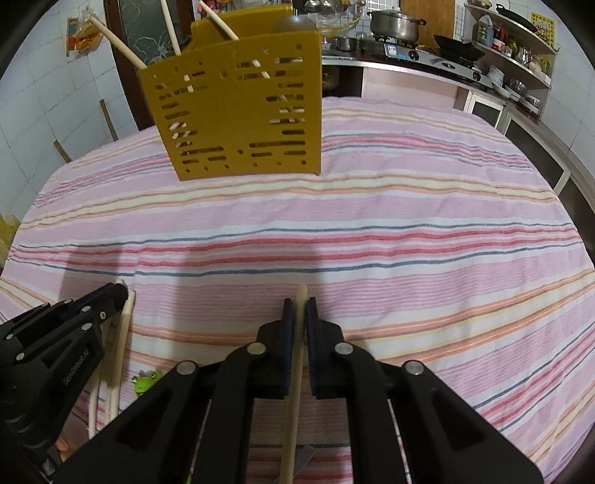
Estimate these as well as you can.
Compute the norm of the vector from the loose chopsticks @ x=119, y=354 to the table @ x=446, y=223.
26.4 centimetres

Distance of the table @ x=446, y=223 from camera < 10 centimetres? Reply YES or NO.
NO

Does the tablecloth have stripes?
Yes, the tablecloth is striped.

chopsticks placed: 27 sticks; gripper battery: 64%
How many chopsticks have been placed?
27 sticks have been placed.

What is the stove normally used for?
It is normally used for cooking food.

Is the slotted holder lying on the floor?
No, it's on the table.

